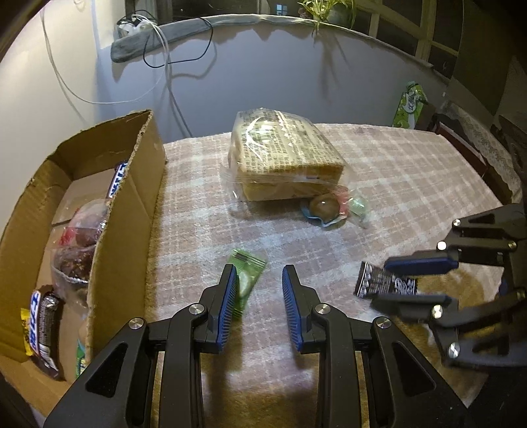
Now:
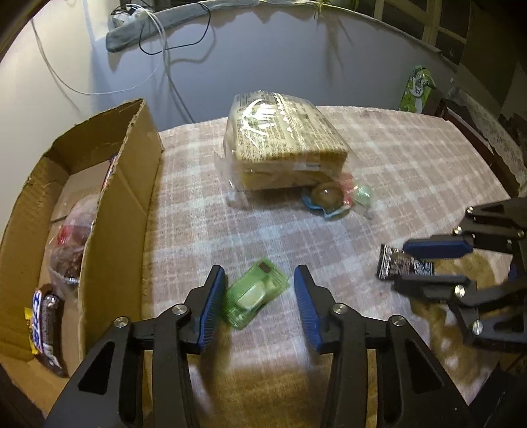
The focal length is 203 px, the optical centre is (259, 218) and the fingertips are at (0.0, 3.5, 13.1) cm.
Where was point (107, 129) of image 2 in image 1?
[113, 138]
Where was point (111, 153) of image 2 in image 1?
[116, 161]
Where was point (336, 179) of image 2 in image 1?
[332, 190]
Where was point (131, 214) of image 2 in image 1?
[138, 219]
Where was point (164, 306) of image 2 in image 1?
[169, 309]
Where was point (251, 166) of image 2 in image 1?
[255, 177]
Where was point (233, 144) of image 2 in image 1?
[238, 156]
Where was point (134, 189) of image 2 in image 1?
[141, 196]
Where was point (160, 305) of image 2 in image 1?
[164, 309]
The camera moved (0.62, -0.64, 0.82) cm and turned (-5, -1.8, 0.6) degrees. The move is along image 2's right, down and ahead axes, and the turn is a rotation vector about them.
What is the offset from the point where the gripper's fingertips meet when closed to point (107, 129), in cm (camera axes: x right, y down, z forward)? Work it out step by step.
Same point in image 1: (113, 138)
Lens distortion: too large to triangulate
Depth by eye ~ 16.3 cm
Right of the camera ~ -17.1 cm
Down from the camera ~ -10.0 cm
Offset = (right, down, depth) - fingertips = (-17.1, -10.0, 16.3) - (0.0, 3.5, 13.1) = (-17.1, -13.5, 3.2) cm
Between the fingers? no
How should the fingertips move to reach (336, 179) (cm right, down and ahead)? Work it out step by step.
Same point in image 1: (332, 190)
Lens distortion: small
Corrected for the turn = (332, 190) rotated by (5, 1.8, -0.6) degrees = (340, 170)
Shift in y = 170 - 179 = -9 px, too small to triangulate
Depth by eye ~ 13.4 cm
Right of the camera ~ 5.4 cm
Down from the camera ~ -2.8 cm
Offset = (right, down, depth) - fingertips = (5.4, -2.8, 13.4) - (0.0, 3.5, 13.1) = (5.4, -6.3, 0.3) cm
Between the fingers? no
